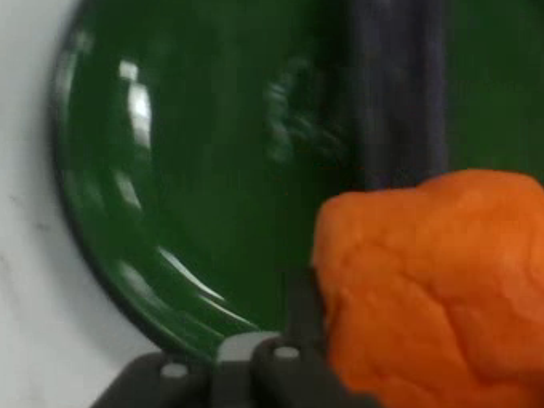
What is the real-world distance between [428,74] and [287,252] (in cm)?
8.8

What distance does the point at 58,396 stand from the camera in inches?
14.72

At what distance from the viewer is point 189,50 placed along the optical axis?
395 millimetres

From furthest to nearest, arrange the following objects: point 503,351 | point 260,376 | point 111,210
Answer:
point 111,210
point 503,351
point 260,376

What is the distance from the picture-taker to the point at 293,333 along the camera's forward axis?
150 millimetres

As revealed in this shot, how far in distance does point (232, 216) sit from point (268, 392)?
0.258 metres

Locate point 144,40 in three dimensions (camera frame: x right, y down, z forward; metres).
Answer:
(-0.052, -0.067, 0.391)

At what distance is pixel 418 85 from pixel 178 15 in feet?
0.355

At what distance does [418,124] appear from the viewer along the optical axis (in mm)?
347

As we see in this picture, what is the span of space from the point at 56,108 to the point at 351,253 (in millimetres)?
235

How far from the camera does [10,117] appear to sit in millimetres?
397

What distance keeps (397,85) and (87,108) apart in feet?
0.399

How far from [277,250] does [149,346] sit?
0.061m

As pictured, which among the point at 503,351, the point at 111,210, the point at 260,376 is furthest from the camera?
the point at 111,210

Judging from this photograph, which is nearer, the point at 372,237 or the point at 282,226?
the point at 372,237

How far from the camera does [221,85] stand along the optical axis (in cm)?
39.4

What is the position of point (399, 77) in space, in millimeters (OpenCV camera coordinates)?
(46, -46, 350)

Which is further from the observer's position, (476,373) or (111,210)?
(111,210)

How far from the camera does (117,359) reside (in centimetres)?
37.6

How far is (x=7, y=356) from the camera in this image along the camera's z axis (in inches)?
14.86

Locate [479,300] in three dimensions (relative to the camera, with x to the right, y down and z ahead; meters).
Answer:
(0.033, 0.015, 0.155)

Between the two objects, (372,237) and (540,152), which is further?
(540,152)

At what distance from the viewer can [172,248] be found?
0.379m
